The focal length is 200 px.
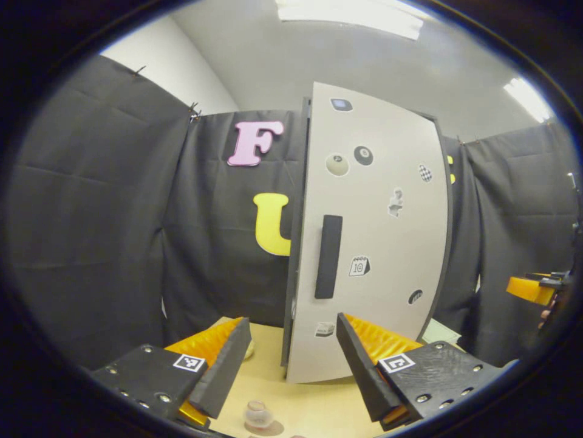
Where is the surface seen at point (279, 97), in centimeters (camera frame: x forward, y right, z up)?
(222.8, -18.2, 194.7)

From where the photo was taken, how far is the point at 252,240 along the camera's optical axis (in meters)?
0.866

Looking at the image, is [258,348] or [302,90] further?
[302,90]

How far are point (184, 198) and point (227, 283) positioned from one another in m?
0.549

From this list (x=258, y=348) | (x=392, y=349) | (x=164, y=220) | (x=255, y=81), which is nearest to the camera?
(x=392, y=349)

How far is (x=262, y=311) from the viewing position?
2.688 feet

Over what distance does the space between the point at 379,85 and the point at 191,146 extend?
207.4cm

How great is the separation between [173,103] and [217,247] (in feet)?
3.510

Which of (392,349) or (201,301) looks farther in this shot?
(201,301)

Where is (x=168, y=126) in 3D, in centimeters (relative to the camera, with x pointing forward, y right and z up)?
(86.0, -73.2, 62.4)

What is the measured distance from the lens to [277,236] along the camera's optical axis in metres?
0.847

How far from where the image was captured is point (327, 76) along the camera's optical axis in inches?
66.90

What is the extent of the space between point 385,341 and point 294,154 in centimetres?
100.6

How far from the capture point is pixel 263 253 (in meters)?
0.847

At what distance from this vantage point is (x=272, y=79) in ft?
6.229

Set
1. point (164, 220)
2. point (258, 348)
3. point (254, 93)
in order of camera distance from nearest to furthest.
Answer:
point (258, 348), point (164, 220), point (254, 93)

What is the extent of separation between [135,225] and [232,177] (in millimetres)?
576

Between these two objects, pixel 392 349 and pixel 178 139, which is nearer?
pixel 392 349

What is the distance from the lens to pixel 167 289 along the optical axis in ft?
2.749

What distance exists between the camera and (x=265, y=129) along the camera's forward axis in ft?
3.365

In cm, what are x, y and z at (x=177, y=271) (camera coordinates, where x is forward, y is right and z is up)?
(85.9, -60.2, -30.6)

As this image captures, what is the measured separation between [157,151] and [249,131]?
1.816ft

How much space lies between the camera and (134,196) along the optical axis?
2.294 feet
